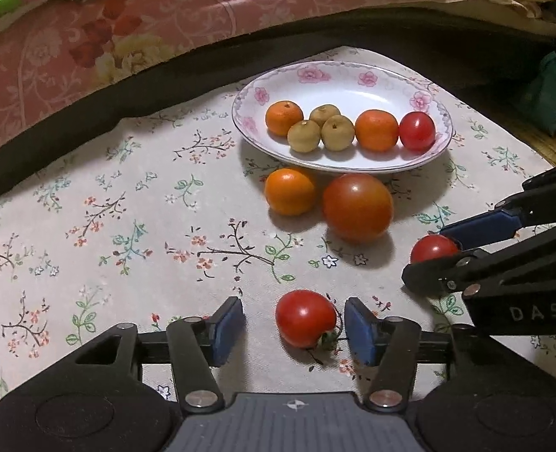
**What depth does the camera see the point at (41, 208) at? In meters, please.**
0.232 m.

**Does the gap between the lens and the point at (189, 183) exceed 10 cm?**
Yes.

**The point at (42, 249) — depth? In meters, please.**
0.203 m.

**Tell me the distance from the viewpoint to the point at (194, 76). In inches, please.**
12.3 in.

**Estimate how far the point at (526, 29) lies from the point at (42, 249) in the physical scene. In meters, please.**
1.106 m.

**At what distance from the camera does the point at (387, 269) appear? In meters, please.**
0.180 m.

